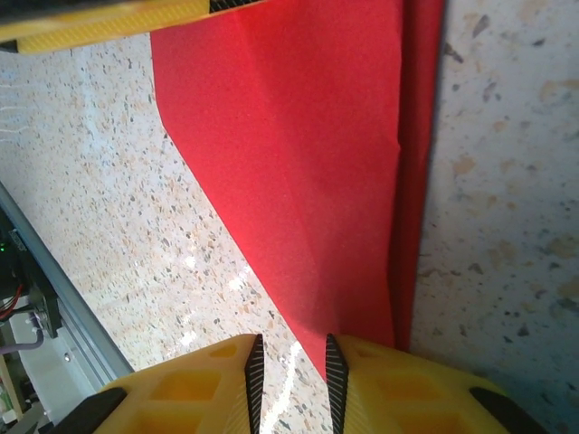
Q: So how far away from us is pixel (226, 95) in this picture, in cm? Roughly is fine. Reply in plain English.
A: The camera sees pixel (226, 95) at a depth of 10 cm.
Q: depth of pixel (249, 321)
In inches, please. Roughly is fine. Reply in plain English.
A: The camera sees pixel (249, 321) at a depth of 5 in.
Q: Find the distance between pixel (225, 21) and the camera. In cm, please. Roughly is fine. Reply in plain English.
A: In this image, the depth of pixel (225, 21) is roughly 9 cm.
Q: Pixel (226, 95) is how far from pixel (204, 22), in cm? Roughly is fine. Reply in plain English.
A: The estimated distance from pixel (226, 95) to pixel (204, 22) is 2 cm.
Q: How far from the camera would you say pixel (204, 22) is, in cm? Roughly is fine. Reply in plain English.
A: Relative to the camera, pixel (204, 22) sits at a depth of 10 cm.
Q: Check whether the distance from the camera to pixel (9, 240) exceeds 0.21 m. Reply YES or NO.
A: YES.
